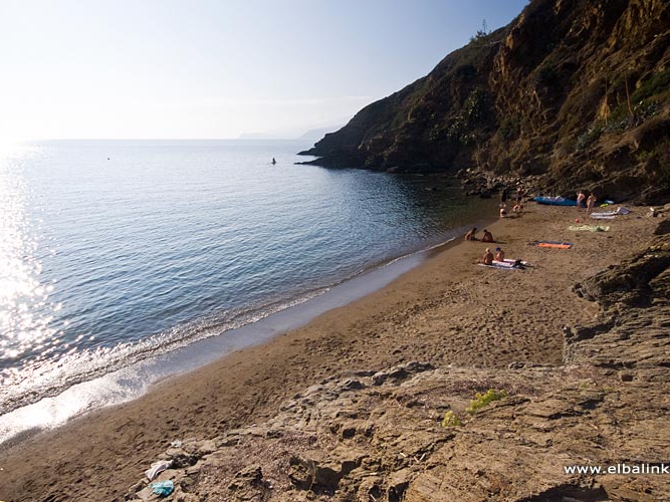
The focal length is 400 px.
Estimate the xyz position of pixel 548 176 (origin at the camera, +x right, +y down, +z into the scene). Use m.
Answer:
(22.54, -7.89, 42.75)

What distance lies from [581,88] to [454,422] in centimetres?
5302

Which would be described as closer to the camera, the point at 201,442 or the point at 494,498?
the point at 494,498

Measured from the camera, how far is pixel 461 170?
66.8m

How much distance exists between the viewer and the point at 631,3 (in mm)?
43310

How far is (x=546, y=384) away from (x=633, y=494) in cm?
398

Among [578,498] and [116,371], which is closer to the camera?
[578,498]

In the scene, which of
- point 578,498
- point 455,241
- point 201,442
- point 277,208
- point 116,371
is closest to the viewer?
point 578,498

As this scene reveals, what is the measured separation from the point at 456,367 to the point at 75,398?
44.2 ft

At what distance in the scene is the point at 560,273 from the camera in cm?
2125

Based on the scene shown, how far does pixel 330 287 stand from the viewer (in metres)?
24.5

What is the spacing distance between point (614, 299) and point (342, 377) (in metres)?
9.62

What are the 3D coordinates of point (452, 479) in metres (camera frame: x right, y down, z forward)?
(1.71, 3.33, 5.88)

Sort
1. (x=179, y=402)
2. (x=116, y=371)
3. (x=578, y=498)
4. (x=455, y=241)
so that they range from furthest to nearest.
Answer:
(x=455, y=241) > (x=116, y=371) > (x=179, y=402) > (x=578, y=498)

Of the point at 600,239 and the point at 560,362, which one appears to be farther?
the point at 600,239

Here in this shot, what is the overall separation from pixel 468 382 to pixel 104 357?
15220 millimetres

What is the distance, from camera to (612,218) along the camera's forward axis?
30292 millimetres

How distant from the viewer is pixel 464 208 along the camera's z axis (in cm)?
4449

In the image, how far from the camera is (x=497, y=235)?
1263 inches

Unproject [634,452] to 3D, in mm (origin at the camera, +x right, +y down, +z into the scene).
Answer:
(4159, 2801, 5665)

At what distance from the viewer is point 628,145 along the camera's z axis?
3385 cm

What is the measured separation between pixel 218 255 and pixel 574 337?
24520mm

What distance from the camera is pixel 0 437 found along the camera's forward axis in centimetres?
1270
